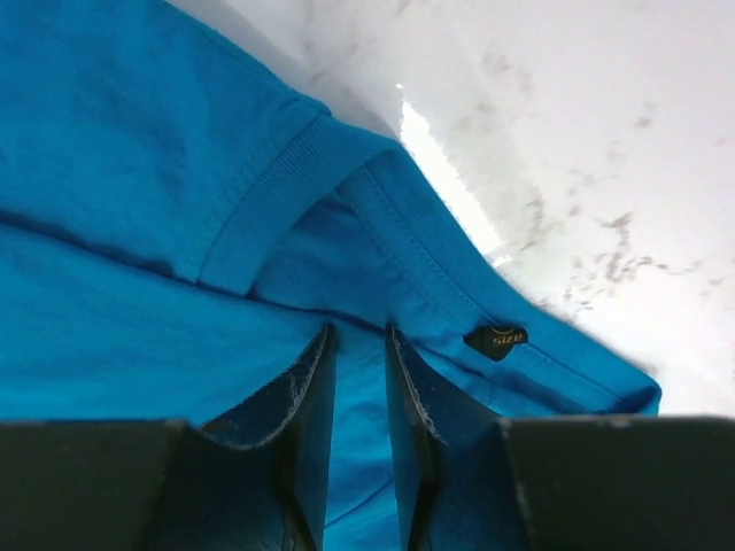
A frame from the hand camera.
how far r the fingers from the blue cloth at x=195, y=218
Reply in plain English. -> I estimate 6 cm.
